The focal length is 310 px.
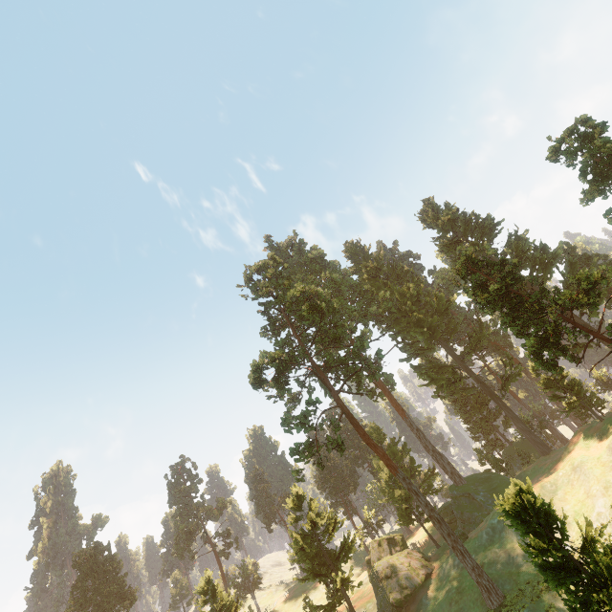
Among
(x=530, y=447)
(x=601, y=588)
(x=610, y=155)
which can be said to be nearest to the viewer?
(x=601, y=588)

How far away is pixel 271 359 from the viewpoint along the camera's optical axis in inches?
1465

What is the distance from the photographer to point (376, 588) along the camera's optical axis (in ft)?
118

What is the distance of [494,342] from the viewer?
2371 inches

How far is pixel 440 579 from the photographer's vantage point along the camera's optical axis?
1342 inches

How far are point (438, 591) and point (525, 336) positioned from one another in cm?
2951

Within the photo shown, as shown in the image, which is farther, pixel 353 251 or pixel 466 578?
pixel 353 251

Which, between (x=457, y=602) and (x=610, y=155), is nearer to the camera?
(x=610, y=155)

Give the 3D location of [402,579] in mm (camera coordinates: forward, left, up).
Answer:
(34125, -10717, -30553)

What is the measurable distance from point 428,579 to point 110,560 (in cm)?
5882

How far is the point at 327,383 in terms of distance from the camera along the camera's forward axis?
3934 centimetres

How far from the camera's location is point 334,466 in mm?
70500

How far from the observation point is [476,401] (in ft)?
184

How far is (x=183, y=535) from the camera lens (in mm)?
64375

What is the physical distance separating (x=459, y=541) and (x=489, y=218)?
42030 millimetres

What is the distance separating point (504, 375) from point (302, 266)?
40.5 meters

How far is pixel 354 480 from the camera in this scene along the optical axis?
221 feet

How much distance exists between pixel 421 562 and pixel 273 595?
52.5 metres

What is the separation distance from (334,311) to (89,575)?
6590 cm

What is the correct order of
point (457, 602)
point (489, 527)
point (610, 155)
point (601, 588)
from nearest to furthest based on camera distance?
point (601, 588) → point (610, 155) → point (457, 602) → point (489, 527)

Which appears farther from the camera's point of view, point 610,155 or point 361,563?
point 361,563

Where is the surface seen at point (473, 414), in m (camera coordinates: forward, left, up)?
(55.91, -30.66, -19.83)

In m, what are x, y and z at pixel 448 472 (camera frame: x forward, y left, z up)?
(44.69, -20.74, -24.37)
